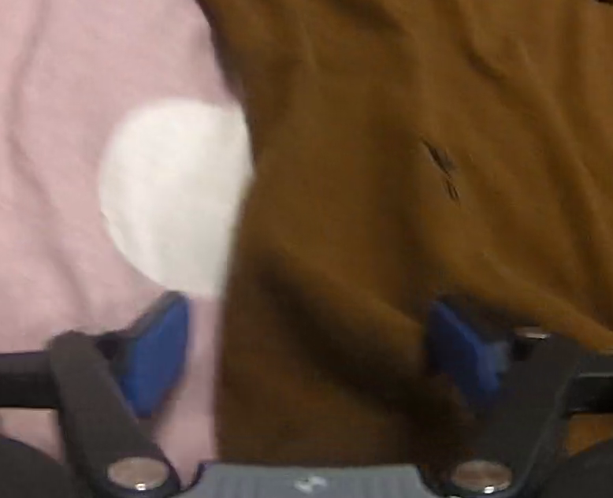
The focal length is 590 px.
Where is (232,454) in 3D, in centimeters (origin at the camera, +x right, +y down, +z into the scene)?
(-1.9, 5.4, 14.5)

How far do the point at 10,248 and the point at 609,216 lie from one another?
0.225 metres

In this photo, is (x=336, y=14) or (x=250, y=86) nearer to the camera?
(x=250, y=86)

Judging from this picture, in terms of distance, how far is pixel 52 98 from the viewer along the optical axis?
0.574 feet

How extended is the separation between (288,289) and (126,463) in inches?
3.97

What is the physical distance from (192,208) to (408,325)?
0.073 meters

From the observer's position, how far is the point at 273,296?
0.538ft

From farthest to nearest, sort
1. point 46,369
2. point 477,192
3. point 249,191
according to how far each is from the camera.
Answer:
point 477,192, point 249,191, point 46,369

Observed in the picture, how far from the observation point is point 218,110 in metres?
0.198

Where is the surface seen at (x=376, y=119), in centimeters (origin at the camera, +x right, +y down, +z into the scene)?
(2.5, -4.6, 20.5)

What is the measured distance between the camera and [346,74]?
0.702 feet

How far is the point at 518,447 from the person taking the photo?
0.070 m

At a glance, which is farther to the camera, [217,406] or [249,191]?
[249,191]

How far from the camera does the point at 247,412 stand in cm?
15.1

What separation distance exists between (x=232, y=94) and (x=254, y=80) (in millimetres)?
10

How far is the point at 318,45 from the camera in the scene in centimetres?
21.8

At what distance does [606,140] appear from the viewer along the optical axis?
9.76 inches

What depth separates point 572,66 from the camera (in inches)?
10.80

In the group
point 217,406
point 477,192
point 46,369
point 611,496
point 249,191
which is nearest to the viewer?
point 611,496

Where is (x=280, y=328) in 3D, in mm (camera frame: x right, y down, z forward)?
(-7, 22, 161)

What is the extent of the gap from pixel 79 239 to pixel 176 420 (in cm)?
5.8

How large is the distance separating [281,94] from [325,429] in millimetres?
113

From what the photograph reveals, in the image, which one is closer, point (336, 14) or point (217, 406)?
point (217, 406)
